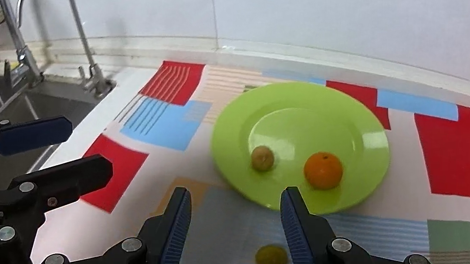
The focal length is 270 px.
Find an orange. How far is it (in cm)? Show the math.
Position in the image: (322, 169)
Edge pixels: (303, 170), (343, 170)
Span in the image = 343 − 303 = 40 px
True span ≈ 4.1 cm
Distance = focal length × true span ÷ span in the image = 270 × 4.1 ÷ 40 = 27.7 cm
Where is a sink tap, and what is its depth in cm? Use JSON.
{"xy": [97, 82], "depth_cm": 45.3}
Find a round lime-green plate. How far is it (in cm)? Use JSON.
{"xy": [300, 120], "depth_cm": 35.5}
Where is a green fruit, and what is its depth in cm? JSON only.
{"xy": [271, 257], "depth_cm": 20.3}
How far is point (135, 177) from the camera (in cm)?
30.2
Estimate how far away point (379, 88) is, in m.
0.383
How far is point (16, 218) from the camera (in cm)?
7.3
